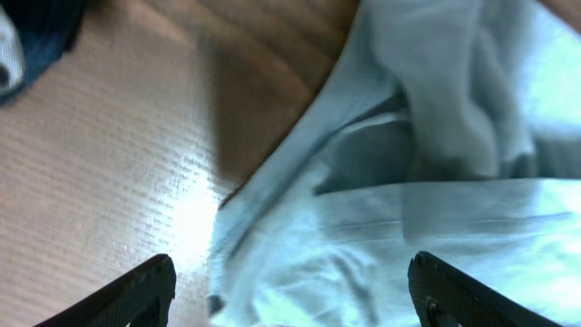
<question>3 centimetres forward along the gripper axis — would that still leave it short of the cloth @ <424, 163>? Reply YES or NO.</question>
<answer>YES</answer>
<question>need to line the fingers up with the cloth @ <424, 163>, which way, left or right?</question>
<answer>right</answer>
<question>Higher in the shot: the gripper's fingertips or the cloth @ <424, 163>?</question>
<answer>the cloth @ <424, 163></answer>
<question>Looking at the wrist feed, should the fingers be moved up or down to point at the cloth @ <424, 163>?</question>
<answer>up</answer>
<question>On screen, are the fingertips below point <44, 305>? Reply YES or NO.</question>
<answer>NO</answer>
